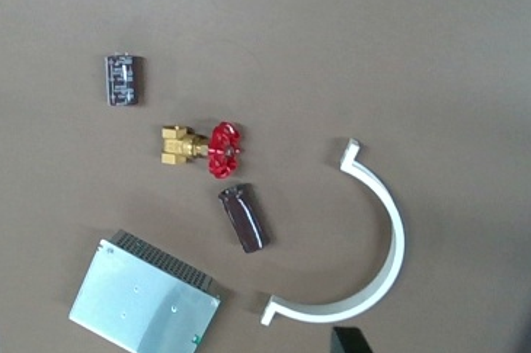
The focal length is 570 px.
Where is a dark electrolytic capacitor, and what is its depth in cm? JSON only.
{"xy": [239, 218], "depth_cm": 53.4}
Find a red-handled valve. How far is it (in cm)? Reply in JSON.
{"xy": [204, 147], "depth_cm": 52.6}
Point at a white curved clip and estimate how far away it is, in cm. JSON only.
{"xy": [397, 244], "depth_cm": 50.8}
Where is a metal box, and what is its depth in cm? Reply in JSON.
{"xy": [146, 305], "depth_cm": 55.4}
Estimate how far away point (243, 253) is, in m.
0.564
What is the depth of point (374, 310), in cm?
54.9
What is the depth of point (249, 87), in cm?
53.2
